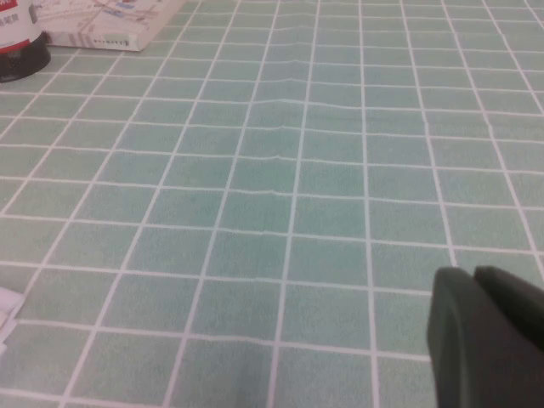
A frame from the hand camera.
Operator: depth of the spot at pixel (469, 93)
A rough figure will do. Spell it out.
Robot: seventeen inches
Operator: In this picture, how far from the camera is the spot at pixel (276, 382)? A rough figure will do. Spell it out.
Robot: nine inches
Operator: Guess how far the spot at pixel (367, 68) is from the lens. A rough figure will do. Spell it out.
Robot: eighteen inches
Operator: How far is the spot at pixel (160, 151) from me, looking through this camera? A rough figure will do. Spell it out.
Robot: fifteen inches
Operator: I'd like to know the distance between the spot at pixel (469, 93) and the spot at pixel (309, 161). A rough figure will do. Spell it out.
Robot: six inches
